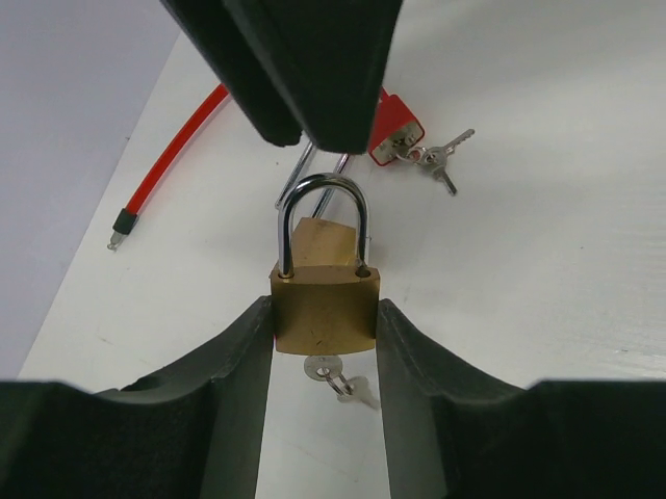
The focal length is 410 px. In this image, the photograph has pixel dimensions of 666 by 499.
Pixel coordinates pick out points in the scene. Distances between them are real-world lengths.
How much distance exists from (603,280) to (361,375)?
116mm

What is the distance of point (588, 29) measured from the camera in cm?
19.9

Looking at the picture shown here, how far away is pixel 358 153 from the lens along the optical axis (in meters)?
0.091

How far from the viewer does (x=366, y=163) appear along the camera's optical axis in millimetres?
260

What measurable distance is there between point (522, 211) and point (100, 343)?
0.396 meters

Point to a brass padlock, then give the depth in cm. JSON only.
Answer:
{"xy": [324, 306], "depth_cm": 13.5}

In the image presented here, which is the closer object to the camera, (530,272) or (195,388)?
(195,388)

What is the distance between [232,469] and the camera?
76 millimetres

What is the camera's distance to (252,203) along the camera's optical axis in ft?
1.058

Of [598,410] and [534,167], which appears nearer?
[598,410]

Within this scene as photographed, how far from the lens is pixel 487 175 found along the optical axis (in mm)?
204

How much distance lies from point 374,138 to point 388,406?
0.561 feet

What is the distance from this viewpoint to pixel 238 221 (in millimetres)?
324

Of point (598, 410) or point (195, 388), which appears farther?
point (195, 388)

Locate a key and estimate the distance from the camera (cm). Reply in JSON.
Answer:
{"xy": [324, 366], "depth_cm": 15.6}

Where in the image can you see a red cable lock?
[395, 129]

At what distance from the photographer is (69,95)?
1.696 ft

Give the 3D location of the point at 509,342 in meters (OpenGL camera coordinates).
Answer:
(0.073, -0.036, -0.169)

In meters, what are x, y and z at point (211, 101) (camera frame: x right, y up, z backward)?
(-0.128, 0.159, -0.415)

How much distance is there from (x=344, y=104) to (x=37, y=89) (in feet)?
1.891
